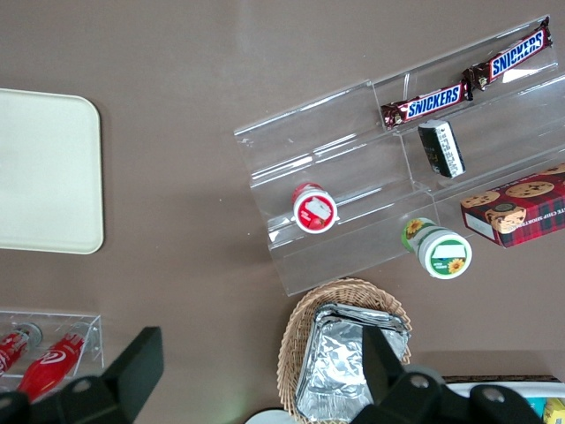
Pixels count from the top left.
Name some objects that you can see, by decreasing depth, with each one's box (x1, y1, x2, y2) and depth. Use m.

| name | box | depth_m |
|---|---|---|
| wicker basket | [277, 278, 411, 424] | 0.612 |
| clear plastic organizer | [235, 16, 565, 295] | 0.576 |
| silver foil package | [296, 304, 410, 422] | 0.566 |
| chocolate bar | [380, 80, 471, 130] | 0.497 |
| white red lidded container | [292, 183, 337, 234] | 0.407 |
| white green lidded container | [402, 217, 472, 279] | 0.367 |

